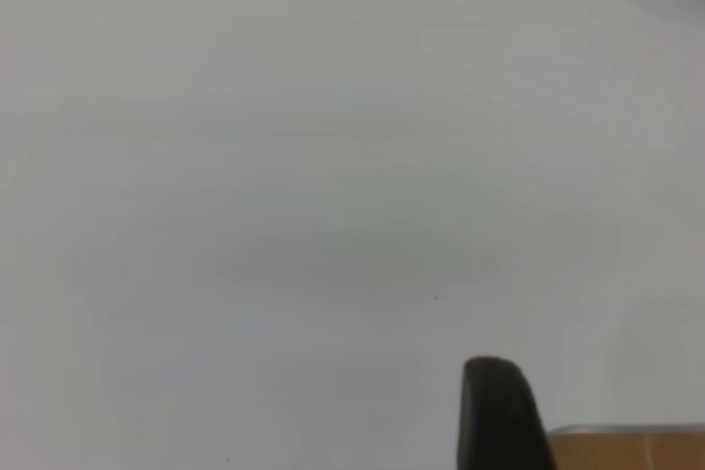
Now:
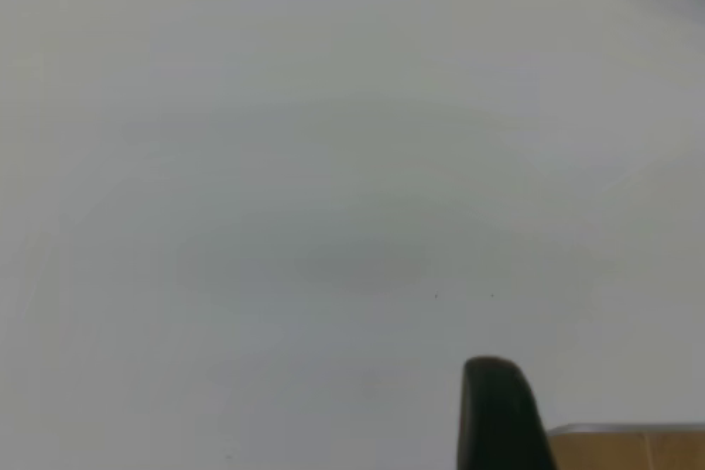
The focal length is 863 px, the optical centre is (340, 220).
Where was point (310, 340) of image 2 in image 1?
[309, 341]
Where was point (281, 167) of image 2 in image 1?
[281, 168]
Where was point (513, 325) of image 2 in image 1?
[513, 326]
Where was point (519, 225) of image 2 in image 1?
[518, 226]
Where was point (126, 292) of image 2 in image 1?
[125, 294]
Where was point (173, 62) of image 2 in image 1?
[172, 64]
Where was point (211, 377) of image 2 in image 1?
[210, 378]
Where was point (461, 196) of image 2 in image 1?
[460, 198]
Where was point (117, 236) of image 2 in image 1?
[117, 237]
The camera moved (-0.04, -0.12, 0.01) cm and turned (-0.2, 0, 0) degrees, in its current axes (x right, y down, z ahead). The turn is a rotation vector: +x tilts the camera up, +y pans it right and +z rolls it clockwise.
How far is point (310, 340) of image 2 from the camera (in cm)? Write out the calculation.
Same point in image 1: (309, 341)
Lens distortion: small
Without the rotation = (309, 341) rotated by (0.2, 0, 0) degrees = (309, 338)
Parallax in y = 338 − 340 = -2 px, too small to triangulate
Estimated depth ≈ 48.0 cm
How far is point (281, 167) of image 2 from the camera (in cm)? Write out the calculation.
Same point in image 1: (281, 168)
Lens distortion: small
Without the rotation = (281, 168) rotated by (0.2, 0, 0) degrees = (281, 165)
Parallax in y = 165 − 167 = -2 px, too small to triangulate
Estimated depth ≈ 53.0 cm
